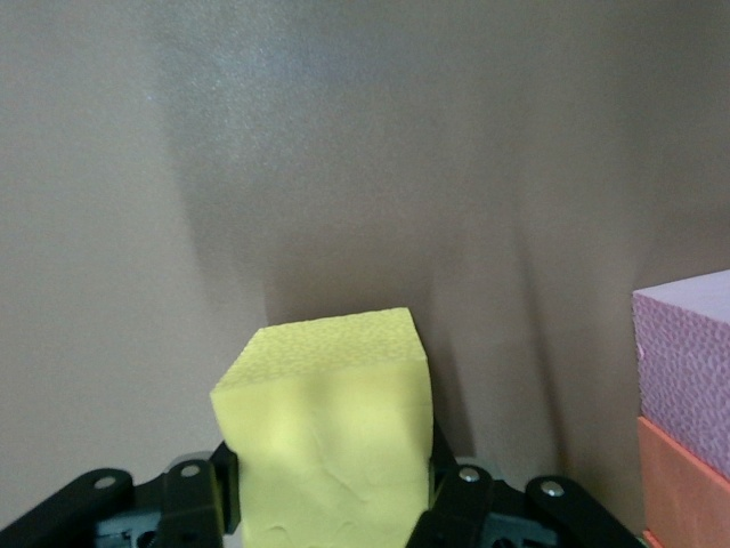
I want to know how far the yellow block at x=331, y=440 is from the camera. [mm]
119 mm
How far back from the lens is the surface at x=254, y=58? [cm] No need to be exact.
16 cm
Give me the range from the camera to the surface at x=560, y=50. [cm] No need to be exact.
17 cm
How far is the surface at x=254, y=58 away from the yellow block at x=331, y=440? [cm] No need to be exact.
14 cm
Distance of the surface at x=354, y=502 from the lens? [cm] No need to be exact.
12 cm
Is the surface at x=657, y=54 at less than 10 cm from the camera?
no
